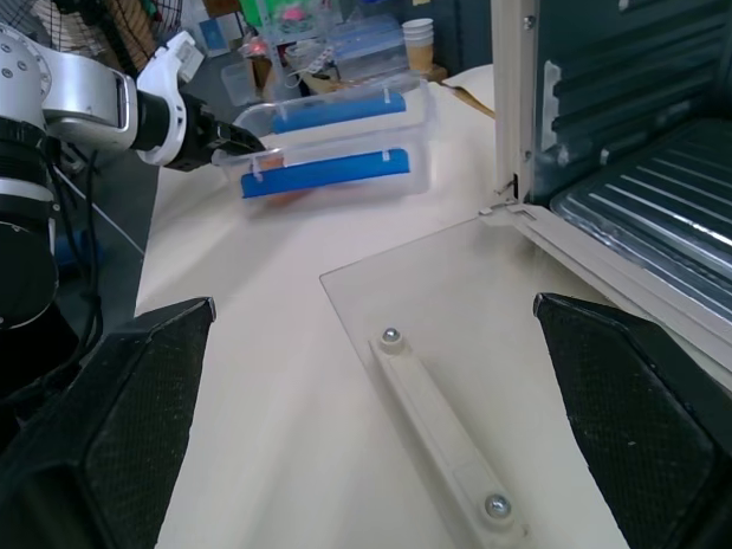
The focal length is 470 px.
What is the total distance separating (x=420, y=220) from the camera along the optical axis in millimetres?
389

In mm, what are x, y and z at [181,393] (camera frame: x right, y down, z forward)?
(-33, 21, 81)

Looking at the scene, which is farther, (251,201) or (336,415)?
(251,201)

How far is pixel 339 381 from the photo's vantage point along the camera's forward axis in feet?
0.898

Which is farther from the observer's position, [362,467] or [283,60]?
[283,60]

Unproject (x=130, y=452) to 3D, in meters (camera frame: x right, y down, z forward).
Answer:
(-0.032, 0.024, 0.063)

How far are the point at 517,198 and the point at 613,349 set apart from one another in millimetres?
261

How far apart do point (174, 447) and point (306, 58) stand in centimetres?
123.1

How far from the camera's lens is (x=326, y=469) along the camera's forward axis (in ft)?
0.774

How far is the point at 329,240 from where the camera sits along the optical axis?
393 millimetres

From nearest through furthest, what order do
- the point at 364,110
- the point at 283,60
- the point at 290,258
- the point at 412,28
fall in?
1. the point at 290,258
2. the point at 364,110
3. the point at 412,28
4. the point at 283,60

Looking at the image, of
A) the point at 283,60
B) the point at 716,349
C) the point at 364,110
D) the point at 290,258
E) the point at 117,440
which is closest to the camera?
the point at 117,440

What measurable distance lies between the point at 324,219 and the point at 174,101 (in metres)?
0.158

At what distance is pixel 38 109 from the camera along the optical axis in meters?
0.299

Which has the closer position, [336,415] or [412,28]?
[336,415]

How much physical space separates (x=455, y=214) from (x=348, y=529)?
0.252m

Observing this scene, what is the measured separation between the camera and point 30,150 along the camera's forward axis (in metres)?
0.288

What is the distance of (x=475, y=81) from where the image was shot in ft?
1.972

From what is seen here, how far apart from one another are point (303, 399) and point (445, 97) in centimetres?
45.1

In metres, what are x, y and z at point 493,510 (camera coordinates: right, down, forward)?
(0.051, 0.094, 0.185)

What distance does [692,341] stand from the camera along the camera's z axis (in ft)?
0.680

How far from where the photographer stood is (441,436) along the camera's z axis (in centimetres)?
21.9

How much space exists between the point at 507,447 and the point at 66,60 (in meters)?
0.373
